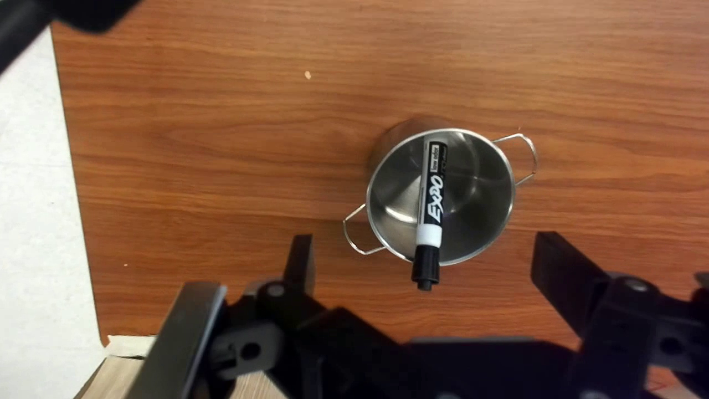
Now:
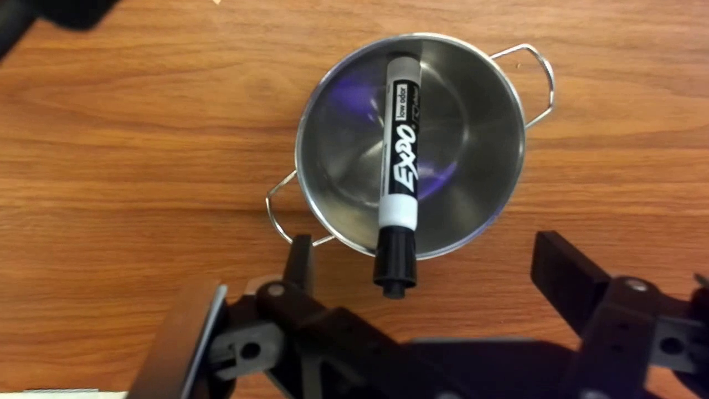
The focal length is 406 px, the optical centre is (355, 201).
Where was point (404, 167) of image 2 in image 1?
[435, 206]
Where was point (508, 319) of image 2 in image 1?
[499, 304]
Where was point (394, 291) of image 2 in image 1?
[425, 286]
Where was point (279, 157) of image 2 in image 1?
[343, 184]
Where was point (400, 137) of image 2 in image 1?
[432, 184]
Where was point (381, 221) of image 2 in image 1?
[417, 241]
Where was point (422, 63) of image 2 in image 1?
[450, 134]
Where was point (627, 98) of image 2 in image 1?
[596, 154]
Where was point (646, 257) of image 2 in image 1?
[603, 266]
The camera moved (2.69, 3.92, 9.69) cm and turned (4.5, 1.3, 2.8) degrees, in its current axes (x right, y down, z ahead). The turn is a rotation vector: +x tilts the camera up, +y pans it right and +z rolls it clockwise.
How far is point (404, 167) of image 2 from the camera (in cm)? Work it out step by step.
In image 1: (435, 206)
Lens distortion: small
Corrected for the turn = (435, 206) rotated by (-4.5, -1.3, -2.8) degrees = (427, 234)
Parallax in y = 234 − 167 = 67 px
Pixels from centre = 234 − 201 = 33 px
Depth = (focal length × move down − pixels from centre × move ahead) / parallax = (406 × 3.92 − 33 × 9.69) / 67 = (1591.52 − 319.77) / 67 = 1271.75 / 67 = 19.0 cm
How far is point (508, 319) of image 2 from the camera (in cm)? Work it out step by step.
In image 1: (499, 304)
Lens distortion: small
Corrected for the turn = (499, 304) rotated by (-4.5, -1.3, -2.8) degrees = (498, 331)
Parallax in y = 331 − 319 = 12 px
Pixels from centre = 331 − 201 = 130 px
Depth = (focal length × move down − pixels from centre × move ahead) / parallax = (406 × 3.92 − 130 × 9.69) / 12 = (1591.52 − 1259.7) / 12 = 331.82 / 12 = 27.7 cm
